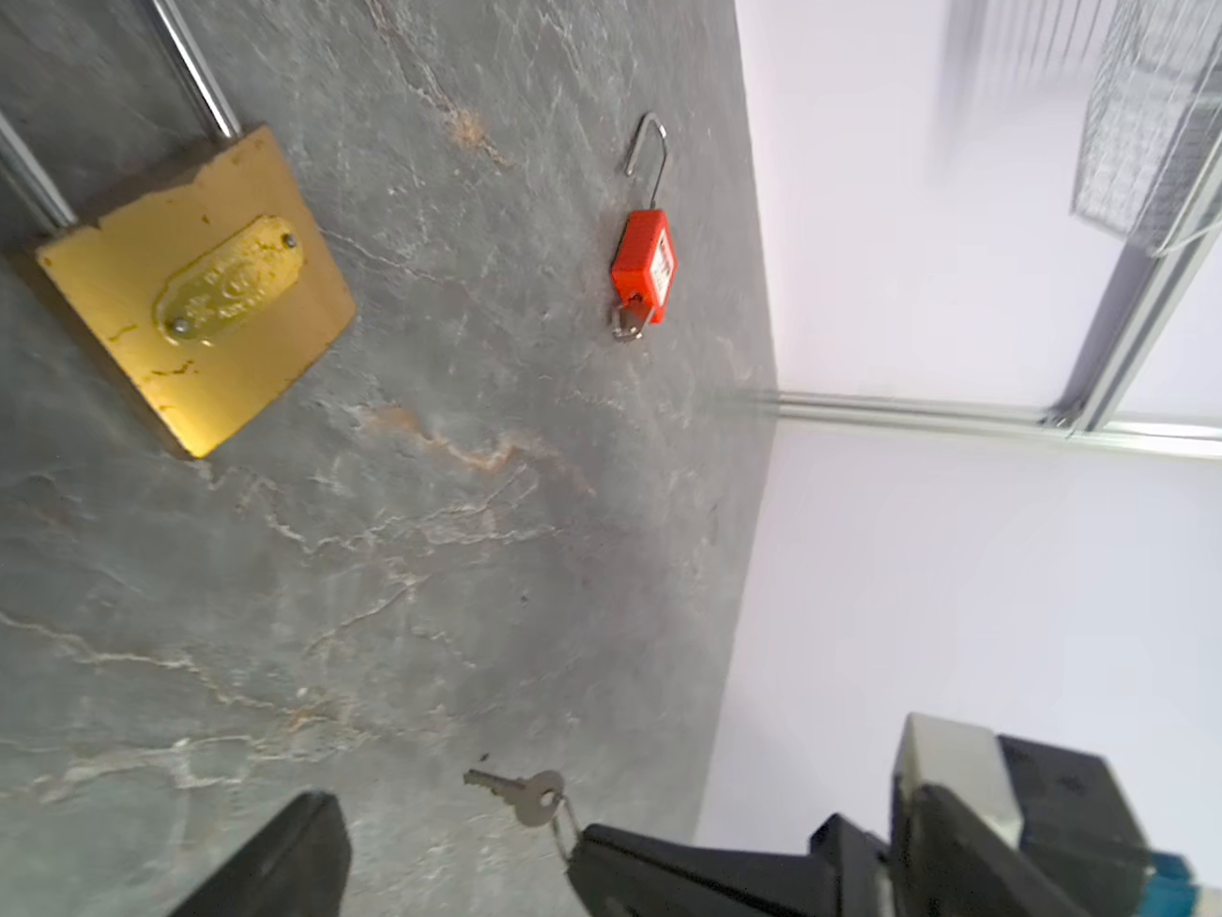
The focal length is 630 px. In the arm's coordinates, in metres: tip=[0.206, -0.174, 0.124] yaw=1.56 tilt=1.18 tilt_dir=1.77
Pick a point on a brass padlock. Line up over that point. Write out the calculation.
Brass padlock: pixel (199, 280)
Going straight down, the gripper lands at: (114, 666)
Gap right in the image ≈ 0.020 m
Gap up in the image ≈ 0.074 m
Image right, in the arm's axes = (cos(yaw), sin(yaw)) = (cos(1.56), sin(1.56)) = (0.011, 1.000)
Image up, in the arm's axes = (-sin(yaw), cos(yaw)) = (-1.000, 0.011)
Move = gap right * image right + gap up * image up = 0.020 * (0.011, 1.000) + 0.074 * (-1.000, 0.011) = (-0.074, 0.021) m
Goal = tip + move = (0.206, -0.174) + (-0.074, 0.021) = (0.132, -0.153) m
Distance to move = sqrt((-0.074)^2 + 0.021^2) = 0.077 m
Lined up already (within 0.02 m)? 0.077 >= 0.02, so no
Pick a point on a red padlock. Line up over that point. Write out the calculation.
Red padlock: pixel (643, 272)
Going straight down, the gripper lands at: (114, 666)
Gap right in the image ≈ 0.256 m
Gap up in the image ≈ 0.077 m
Image right, in the arm's axes = (cos(yaw), sin(yaw)) = (cos(1.56), sin(1.56)) = (0.011, 1.000)
Image up, in the arm's axes = (-sin(yaw), cos(yaw)) = (-1.000, 0.011)
Move = gap right * image right + gap up * image up = 0.256 * (0.011, 1.000) + 0.077 * (-1.000, 0.011) = (-0.074, 0.257) m
Goal = tip + move = (0.206, -0.174) + (-0.074, 0.257) = (0.132, 0.083) m
Distance to move = sqrt((-0.074)^2 + 0.257^2) = 0.267 m
Lined up already (within 0.02 m)? 0.267 >= 0.02, so no
